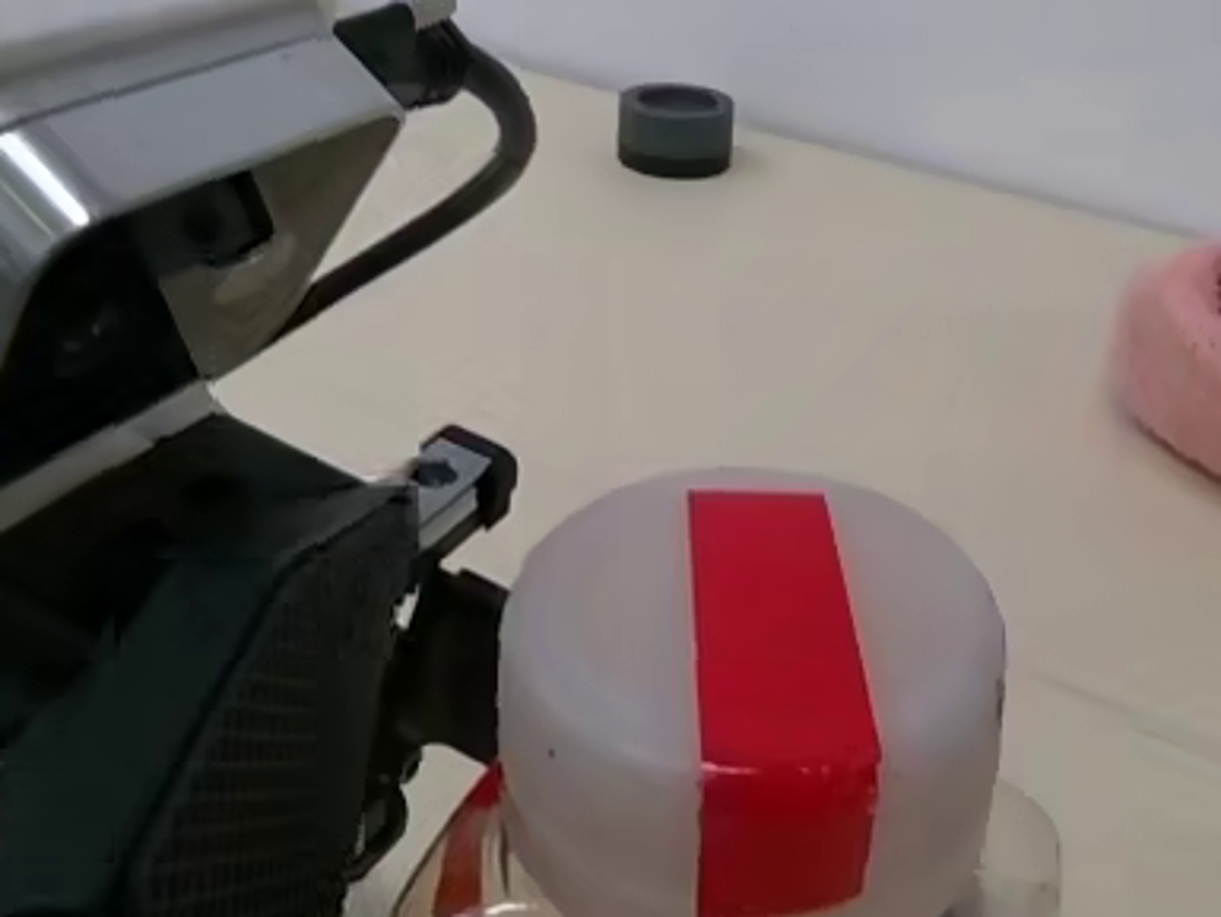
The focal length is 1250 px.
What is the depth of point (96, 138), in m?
0.098
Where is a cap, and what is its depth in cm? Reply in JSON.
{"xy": [750, 725], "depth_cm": 8.7}
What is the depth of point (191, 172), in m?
0.103
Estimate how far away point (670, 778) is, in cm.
8.5
